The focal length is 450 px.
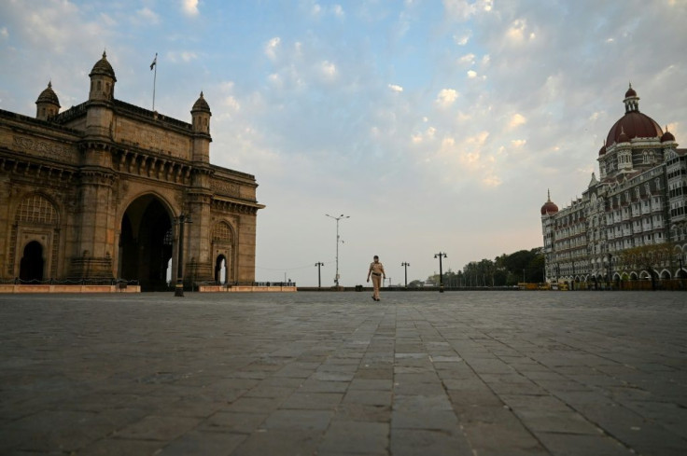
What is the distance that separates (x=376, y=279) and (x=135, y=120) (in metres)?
30.1

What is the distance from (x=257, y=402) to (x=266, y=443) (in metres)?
0.81

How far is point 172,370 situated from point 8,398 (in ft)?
4.08

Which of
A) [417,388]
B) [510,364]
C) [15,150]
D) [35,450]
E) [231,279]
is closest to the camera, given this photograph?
[35,450]

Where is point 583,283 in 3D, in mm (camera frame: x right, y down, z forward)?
(37492, 8736, 70875)

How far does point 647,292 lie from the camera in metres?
39.8

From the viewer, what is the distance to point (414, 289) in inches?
2395

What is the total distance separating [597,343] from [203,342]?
16.7 feet

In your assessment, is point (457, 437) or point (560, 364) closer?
point (457, 437)

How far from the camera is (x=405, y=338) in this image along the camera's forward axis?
653 centimetres

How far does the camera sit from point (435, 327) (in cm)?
806

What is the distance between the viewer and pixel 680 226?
199 feet

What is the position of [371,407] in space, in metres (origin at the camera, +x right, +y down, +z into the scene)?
(0.18, 1.12, 2.82)

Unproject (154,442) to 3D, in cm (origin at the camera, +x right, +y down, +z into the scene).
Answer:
(-92, 105, 222)

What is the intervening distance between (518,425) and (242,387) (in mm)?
1955

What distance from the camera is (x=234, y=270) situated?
159 ft

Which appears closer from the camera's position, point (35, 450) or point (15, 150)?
point (35, 450)

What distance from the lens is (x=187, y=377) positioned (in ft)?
12.5

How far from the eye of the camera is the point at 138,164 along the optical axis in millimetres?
38875

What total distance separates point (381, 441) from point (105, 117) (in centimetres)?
4003

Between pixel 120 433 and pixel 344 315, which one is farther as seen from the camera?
pixel 344 315

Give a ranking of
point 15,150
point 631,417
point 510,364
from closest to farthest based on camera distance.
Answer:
1. point 631,417
2. point 510,364
3. point 15,150

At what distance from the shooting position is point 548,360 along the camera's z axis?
180 inches
